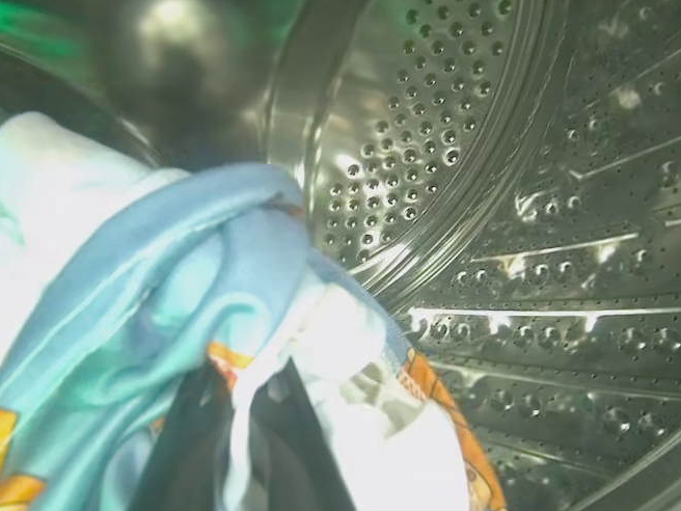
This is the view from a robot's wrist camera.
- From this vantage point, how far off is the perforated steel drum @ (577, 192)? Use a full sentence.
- Along the camera's viewing axis, the perforated steel drum @ (577, 192) is 35.6 centimetres out.
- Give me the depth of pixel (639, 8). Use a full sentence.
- Pixel (639, 8) lies at roughly 32.7 centimetres from the camera.
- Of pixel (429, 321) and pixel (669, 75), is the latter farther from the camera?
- No
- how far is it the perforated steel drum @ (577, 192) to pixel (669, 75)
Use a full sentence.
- The distance of the perforated steel drum @ (577, 192) from pixel (669, 75) is about 7.9 centimetres.
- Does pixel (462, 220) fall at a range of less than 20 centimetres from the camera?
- No
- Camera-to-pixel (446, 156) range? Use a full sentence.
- Relative to the camera, pixel (446, 156) sits at a depth of 38.2 centimetres.
